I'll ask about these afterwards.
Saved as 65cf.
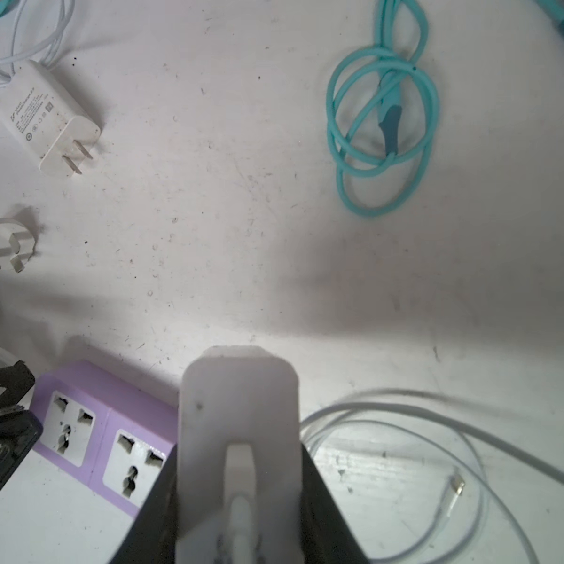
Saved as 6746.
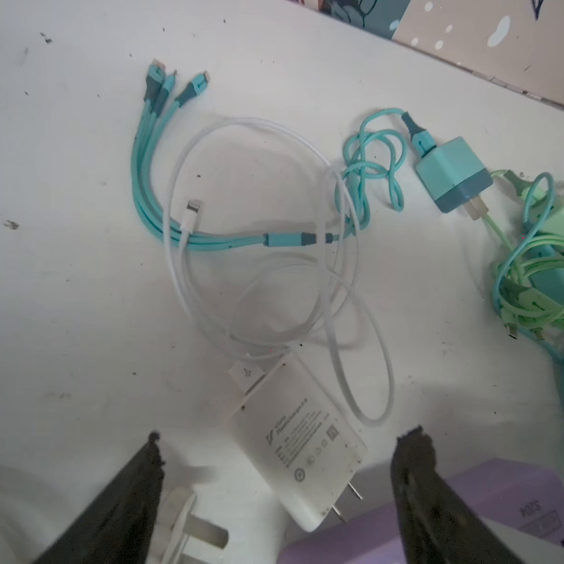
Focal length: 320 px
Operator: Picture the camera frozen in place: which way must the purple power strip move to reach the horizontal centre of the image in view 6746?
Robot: left
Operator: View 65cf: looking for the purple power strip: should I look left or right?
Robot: left
